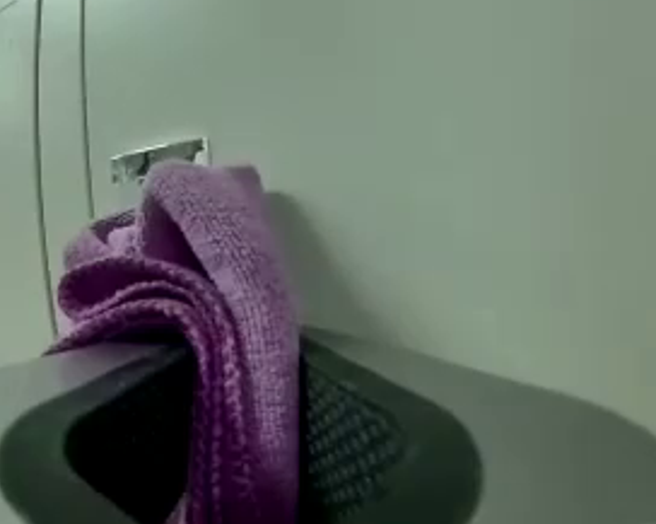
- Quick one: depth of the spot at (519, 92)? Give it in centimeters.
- Around 9.3 centimeters.
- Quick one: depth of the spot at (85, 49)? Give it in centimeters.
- Around 11.0 centimeters.
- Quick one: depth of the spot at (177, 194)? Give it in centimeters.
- Around 8.9 centimeters.
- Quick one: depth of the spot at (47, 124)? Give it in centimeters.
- Around 12.0 centimeters.
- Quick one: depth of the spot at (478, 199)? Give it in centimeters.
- Around 10.1 centimeters.
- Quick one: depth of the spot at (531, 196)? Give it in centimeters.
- Around 9.9 centimeters.
